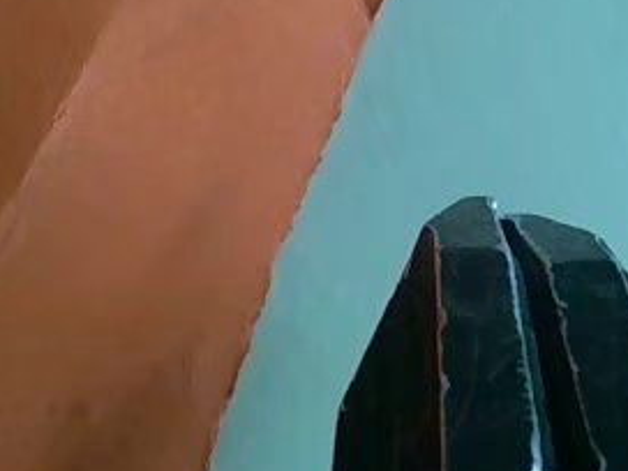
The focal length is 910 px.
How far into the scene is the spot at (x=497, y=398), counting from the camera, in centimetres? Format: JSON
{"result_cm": 6}
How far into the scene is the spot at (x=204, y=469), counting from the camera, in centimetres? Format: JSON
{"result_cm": 12}
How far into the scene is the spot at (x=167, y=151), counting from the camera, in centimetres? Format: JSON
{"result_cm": 11}
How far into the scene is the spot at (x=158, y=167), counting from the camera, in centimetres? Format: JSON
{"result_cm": 11}
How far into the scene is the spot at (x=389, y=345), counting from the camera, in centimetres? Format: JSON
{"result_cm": 7}
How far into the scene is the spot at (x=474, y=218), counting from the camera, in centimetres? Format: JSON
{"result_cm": 9}
